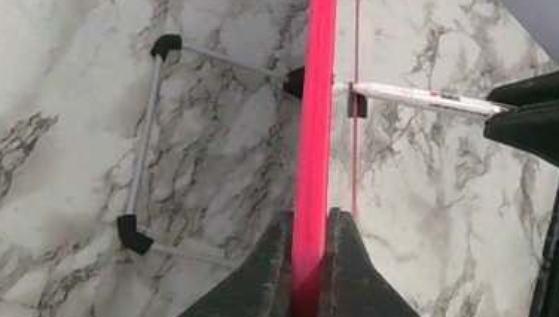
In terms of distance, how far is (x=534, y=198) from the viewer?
629 mm

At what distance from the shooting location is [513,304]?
539mm

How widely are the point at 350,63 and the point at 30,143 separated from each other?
28.2cm

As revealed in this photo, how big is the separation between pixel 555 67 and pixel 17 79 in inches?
25.74

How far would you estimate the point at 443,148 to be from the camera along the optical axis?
57.8 centimetres

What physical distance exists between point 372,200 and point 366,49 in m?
0.154

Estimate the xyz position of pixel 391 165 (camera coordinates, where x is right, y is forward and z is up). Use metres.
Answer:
(0.094, 0.528, -0.006)

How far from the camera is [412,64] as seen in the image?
61.0 centimetres

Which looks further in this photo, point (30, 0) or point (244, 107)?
point (244, 107)

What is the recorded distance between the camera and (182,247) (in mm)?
391

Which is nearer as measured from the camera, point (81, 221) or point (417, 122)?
point (81, 221)

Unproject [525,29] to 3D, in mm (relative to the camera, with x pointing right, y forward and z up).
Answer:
(328, 826, 173)

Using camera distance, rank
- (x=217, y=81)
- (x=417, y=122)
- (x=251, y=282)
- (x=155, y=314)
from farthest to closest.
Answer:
(x=417, y=122)
(x=217, y=81)
(x=155, y=314)
(x=251, y=282)

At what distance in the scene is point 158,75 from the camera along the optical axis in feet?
1.414

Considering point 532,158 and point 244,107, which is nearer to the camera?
point 244,107

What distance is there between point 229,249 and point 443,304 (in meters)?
0.187

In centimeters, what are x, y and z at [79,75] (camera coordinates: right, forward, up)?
(-12.0, 40.4, 5.1)

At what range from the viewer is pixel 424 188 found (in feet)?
1.766

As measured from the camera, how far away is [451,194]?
1.820 ft

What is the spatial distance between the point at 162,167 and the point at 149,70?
0.229ft

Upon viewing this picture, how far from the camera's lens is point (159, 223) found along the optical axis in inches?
15.35

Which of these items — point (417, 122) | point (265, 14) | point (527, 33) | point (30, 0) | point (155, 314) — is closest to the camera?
point (155, 314)

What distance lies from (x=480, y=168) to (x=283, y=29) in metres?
0.232
